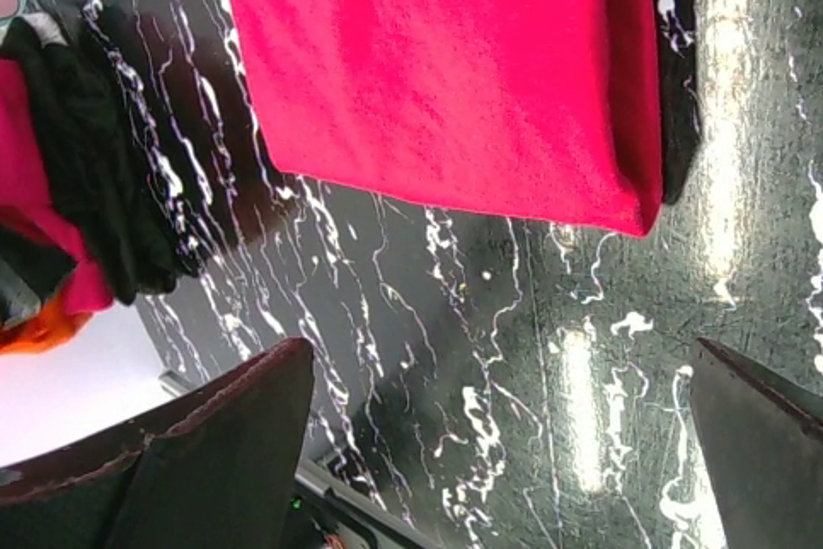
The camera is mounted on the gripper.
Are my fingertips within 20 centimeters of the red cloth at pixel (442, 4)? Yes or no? Yes
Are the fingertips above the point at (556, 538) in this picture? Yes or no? Yes
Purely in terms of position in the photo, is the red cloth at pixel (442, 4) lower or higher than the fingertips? Higher
